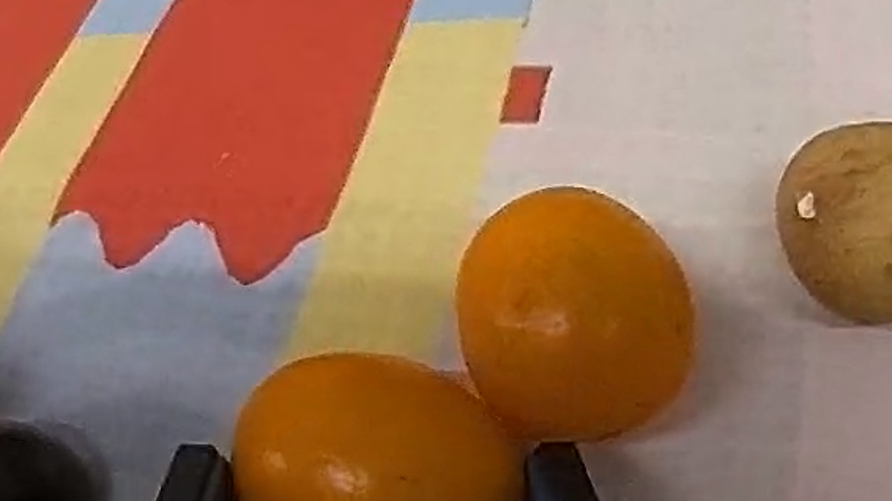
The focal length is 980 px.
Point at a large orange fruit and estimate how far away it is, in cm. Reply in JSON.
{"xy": [574, 303], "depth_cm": 11.6}
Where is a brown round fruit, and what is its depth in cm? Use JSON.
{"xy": [872, 202], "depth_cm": 11.4}
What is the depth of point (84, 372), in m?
0.166
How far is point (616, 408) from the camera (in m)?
0.116
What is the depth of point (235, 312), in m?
0.164
